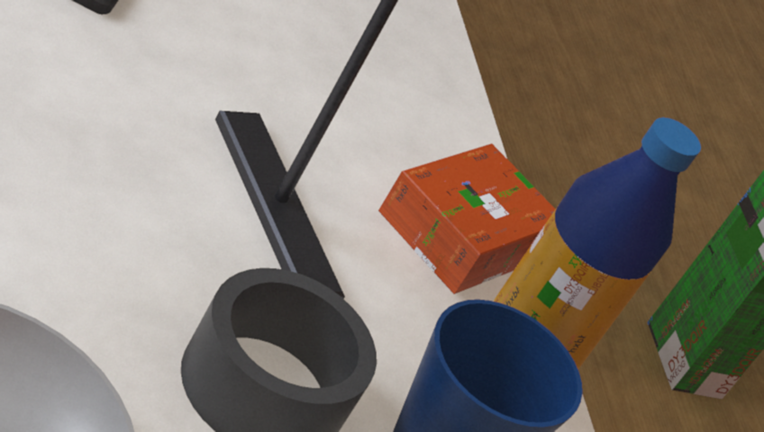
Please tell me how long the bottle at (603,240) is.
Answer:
14.4 cm
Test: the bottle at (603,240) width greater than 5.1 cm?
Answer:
yes
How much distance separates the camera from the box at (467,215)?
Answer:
115.9 cm
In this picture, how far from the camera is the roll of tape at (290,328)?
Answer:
104.6 cm
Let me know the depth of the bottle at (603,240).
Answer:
101.9 cm
